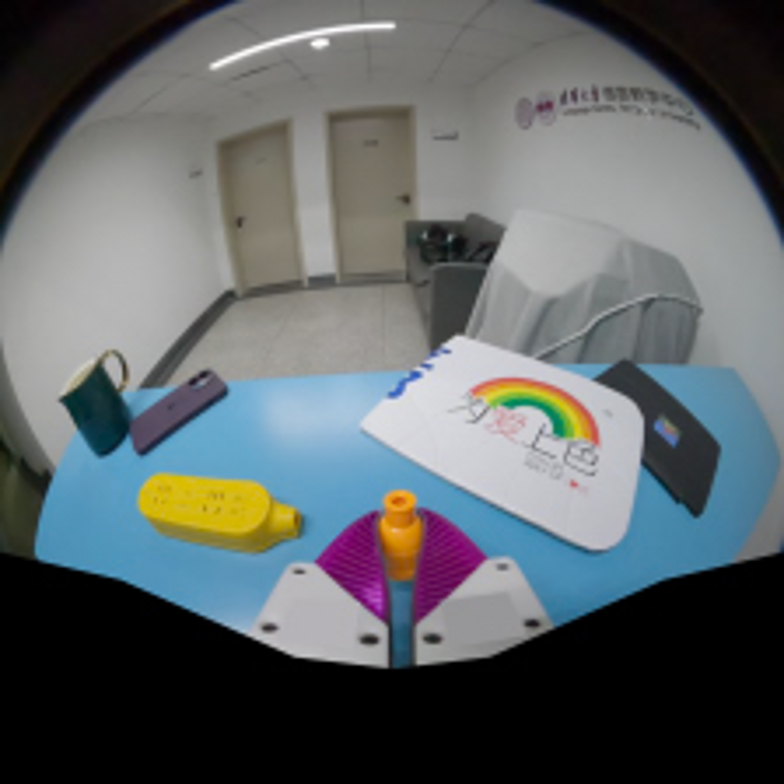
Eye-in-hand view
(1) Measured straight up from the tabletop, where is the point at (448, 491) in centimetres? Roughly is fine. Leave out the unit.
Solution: 0
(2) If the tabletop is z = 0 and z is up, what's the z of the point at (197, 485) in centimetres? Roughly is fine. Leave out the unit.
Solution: 3
